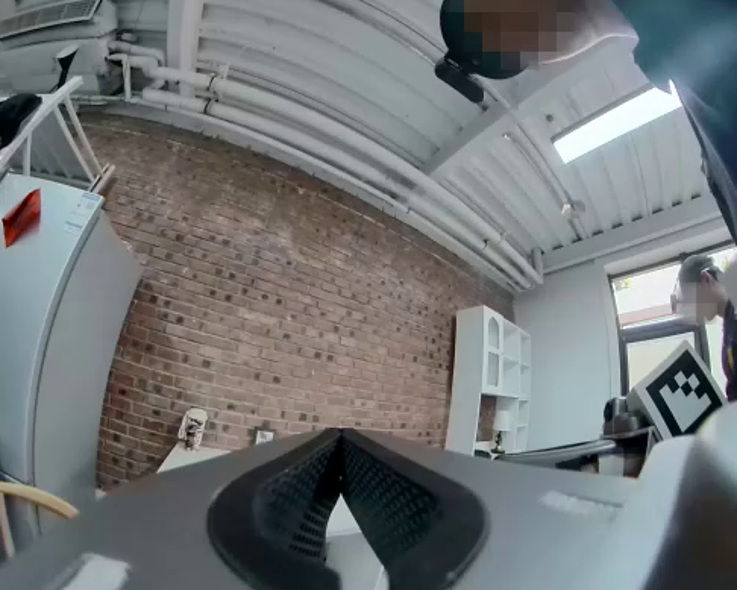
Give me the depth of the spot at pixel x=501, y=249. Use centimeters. 210.8cm
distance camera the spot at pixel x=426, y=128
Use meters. 1.464m
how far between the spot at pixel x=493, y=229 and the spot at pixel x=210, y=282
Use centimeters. 205.6cm
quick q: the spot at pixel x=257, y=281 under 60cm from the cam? no
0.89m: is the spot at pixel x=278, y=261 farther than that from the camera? yes
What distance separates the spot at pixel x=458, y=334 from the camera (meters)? 1.794m
